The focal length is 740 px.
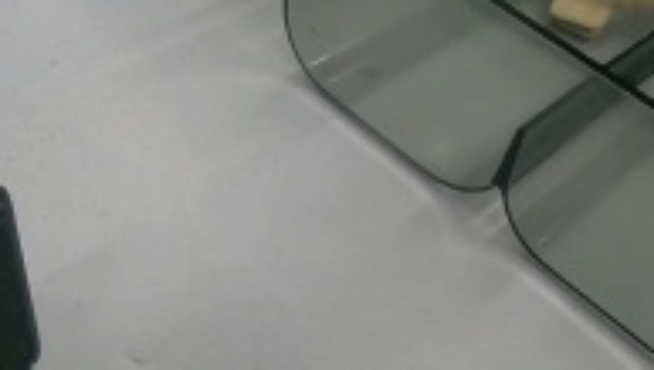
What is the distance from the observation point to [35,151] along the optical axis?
0.147 m

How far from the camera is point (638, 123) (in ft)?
0.367

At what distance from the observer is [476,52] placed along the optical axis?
0.413 feet

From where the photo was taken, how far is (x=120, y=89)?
0.160m

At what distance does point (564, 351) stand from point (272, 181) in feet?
0.212

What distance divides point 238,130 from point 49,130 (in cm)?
3.7

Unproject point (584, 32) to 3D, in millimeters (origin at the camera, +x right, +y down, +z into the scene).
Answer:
(65, -38, 188)

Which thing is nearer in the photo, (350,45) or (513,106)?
(513,106)

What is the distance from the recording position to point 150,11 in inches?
7.00

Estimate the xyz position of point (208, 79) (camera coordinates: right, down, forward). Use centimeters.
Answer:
(-2.6, -2.3, 16.5)

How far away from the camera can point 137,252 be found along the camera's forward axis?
0.134 m

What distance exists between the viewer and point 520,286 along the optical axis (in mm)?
138

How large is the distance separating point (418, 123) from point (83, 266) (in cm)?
6.9

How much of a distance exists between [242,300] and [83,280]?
28mm

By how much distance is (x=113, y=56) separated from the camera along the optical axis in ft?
0.547

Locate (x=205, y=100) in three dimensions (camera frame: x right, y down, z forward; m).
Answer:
(-0.026, -0.018, 0.161)

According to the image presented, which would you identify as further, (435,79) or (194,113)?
(194,113)

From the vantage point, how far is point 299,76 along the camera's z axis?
16.9 cm

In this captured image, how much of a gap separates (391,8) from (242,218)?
0.156 feet

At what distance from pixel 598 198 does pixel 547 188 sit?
11 millimetres

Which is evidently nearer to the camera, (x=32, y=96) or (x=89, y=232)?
(x=89, y=232)
